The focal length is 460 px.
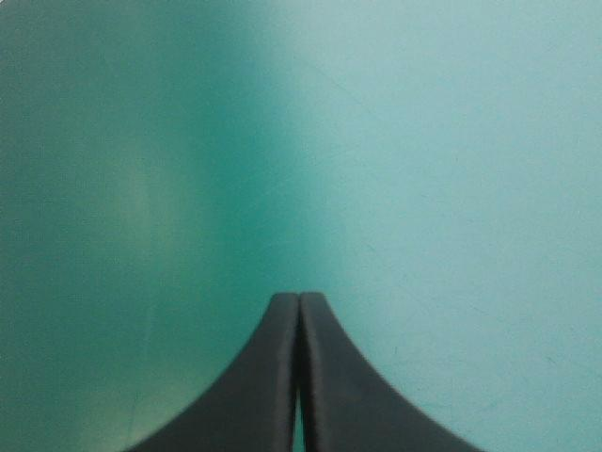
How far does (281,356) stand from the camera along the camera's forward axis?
0.085m

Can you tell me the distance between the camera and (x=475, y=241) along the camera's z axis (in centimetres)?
39.4

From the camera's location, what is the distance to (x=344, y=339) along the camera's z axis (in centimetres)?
9.3

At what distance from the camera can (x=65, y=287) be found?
42.7 centimetres

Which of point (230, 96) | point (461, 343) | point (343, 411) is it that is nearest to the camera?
point (343, 411)

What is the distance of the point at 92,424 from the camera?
1.234 ft

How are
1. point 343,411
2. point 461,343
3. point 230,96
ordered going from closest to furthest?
1. point 343,411
2. point 461,343
3. point 230,96

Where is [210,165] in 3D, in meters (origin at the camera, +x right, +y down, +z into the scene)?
(-0.086, -0.037, 0.459)

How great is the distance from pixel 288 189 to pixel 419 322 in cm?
16.4

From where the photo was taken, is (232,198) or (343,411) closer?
(343,411)

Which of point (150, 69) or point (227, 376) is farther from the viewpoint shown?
point (150, 69)

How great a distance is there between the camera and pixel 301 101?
0.475 m

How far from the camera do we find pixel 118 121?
0.494m

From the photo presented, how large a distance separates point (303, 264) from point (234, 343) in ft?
0.286

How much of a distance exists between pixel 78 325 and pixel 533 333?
0.376m

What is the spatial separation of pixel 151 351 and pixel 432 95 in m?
0.349

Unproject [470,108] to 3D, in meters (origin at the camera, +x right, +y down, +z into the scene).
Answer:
(0.165, -0.090, 0.446)

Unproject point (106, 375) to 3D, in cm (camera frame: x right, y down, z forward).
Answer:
(-15.8, 14.3, 39.0)

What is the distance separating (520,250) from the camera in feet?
1.267

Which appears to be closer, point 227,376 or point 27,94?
point 227,376

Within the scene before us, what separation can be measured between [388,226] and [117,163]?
0.278 metres

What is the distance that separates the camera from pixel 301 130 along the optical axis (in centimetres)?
46.2

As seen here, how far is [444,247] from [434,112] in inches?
5.35
